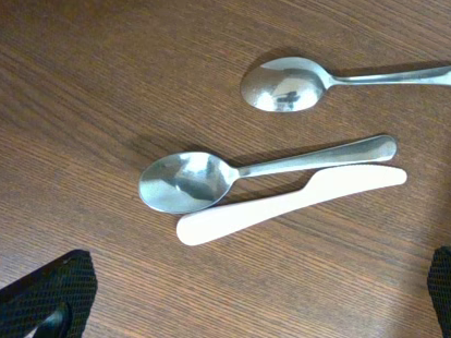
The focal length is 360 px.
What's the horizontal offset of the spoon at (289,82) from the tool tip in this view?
Right: 18 millimeters

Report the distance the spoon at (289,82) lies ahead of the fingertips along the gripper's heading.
190 millimeters

